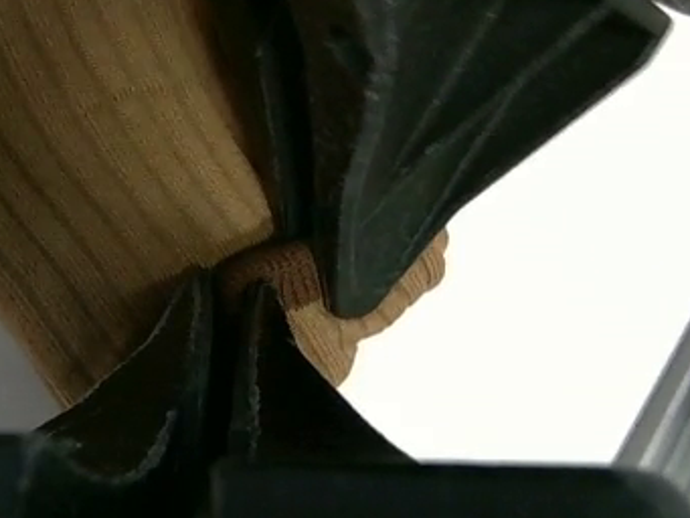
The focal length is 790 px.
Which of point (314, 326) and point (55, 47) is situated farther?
point (314, 326)

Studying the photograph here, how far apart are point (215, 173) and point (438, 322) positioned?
0.298ft

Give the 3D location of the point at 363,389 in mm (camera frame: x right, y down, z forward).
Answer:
(4, 32, 200)

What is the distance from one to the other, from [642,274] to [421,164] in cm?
19.9

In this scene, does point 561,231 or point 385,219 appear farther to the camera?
point 561,231

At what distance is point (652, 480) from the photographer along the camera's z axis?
0.118 ft

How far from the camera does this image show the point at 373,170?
0.124 metres

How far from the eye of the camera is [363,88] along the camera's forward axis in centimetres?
10.4

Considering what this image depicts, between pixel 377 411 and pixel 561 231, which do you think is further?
pixel 561 231

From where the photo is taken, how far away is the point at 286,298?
15.3cm

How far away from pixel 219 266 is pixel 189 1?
5.0cm

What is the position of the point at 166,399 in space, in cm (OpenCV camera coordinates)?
(-2.0, 1.6, 8.9)

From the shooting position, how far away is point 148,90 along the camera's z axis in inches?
5.50

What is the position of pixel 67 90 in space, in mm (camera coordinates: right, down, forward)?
(-48, -29, 131)

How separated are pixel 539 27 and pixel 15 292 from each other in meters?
0.095

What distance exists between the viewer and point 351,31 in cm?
9.5

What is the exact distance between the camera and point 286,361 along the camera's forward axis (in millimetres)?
103

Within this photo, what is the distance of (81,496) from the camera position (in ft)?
0.136

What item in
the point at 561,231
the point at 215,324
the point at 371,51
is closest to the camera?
the point at 371,51

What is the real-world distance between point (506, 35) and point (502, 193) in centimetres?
11.6

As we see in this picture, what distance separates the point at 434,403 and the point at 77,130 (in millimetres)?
128

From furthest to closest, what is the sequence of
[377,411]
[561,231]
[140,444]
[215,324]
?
[561,231] → [377,411] → [215,324] → [140,444]

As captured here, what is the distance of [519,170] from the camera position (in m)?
0.240
